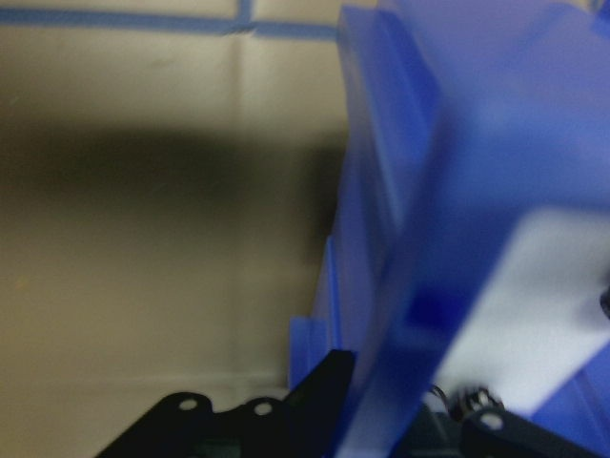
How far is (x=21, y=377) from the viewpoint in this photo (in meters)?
0.310

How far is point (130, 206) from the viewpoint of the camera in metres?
0.300

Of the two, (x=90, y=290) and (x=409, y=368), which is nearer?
(x=409, y=368)

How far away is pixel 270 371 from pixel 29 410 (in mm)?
175

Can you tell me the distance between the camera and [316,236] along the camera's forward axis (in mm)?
321

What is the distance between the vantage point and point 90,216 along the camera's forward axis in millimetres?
298

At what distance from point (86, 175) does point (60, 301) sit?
89 millimetres

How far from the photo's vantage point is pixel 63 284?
0.303 m

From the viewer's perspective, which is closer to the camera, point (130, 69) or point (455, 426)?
point (455, 426)

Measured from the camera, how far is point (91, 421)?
1.081 feet

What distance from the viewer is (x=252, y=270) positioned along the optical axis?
320mm

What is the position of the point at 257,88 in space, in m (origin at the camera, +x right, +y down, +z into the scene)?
(-0.034, -0.095, 0.295)

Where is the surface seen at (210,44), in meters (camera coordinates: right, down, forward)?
(-0.064, -0.120, 0.285)

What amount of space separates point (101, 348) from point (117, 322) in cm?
2.4

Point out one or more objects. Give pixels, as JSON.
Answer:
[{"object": "battery box", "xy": [448, 190]}]

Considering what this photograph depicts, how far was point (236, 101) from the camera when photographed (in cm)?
29.5

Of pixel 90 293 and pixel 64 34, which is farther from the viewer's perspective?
pixel 90 293

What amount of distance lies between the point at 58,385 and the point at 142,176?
164 mm
